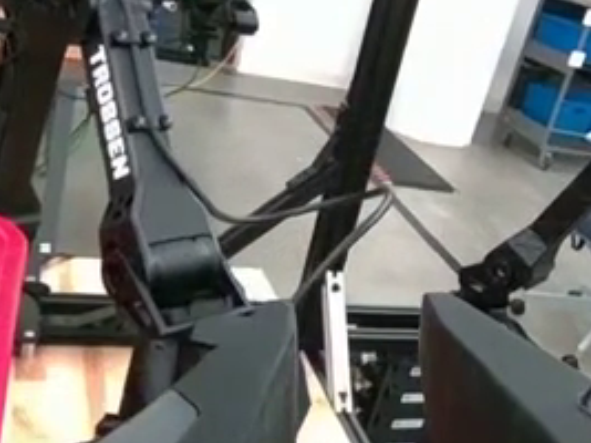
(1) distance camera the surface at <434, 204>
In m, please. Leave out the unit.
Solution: 4.23
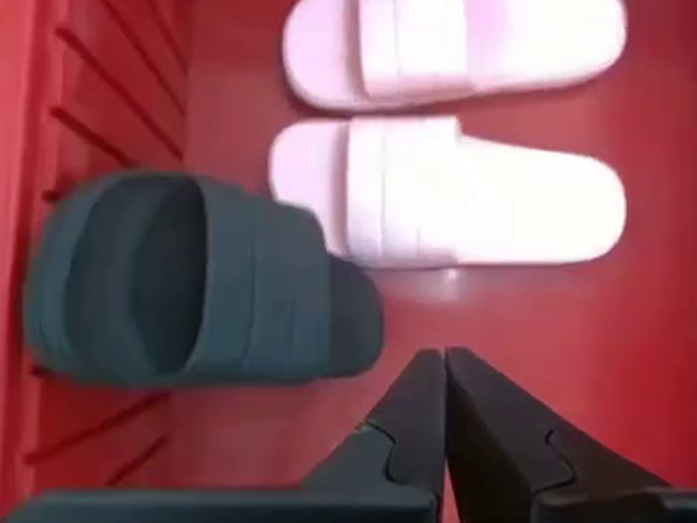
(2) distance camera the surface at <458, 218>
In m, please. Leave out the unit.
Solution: 0.37
